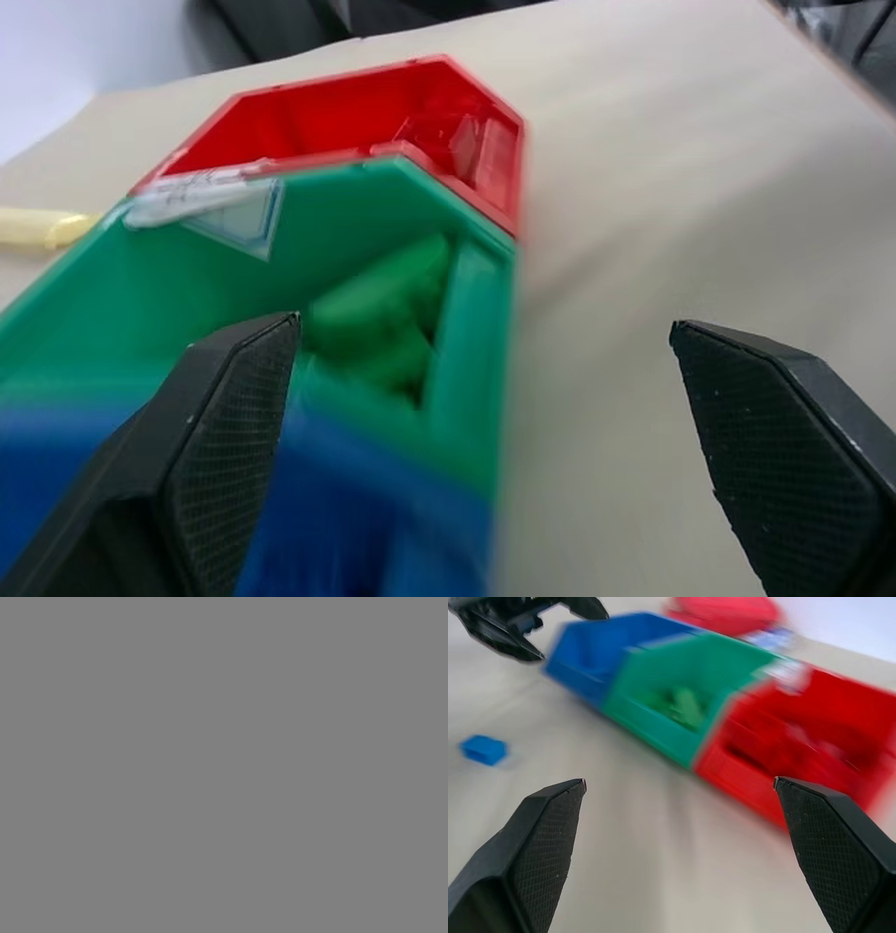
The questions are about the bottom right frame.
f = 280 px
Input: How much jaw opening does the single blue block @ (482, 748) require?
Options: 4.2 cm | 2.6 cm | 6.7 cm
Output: 2.6 cm
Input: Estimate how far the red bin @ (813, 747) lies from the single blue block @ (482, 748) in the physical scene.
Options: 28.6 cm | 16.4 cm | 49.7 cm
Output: 28.6 cm
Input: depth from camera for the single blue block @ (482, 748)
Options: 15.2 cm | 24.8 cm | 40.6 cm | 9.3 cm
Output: 24.8 cm
